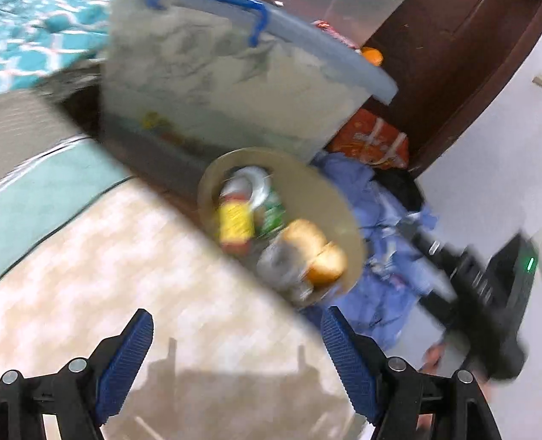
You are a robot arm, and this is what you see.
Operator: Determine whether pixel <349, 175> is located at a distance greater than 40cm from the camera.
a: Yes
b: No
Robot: a: Yes
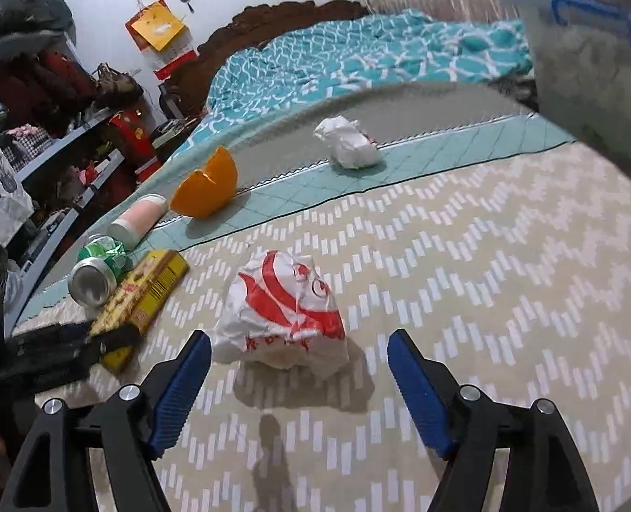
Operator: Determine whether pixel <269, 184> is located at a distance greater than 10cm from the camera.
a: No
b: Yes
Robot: b: Yes
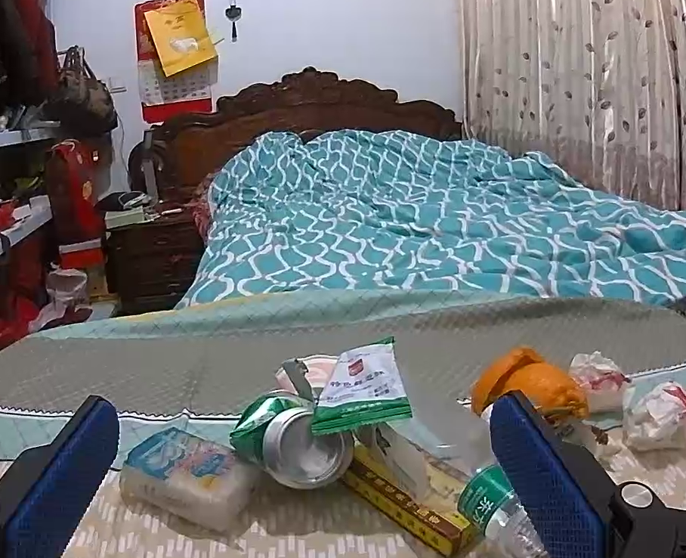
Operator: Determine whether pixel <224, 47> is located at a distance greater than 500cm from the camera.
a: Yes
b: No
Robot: b: No
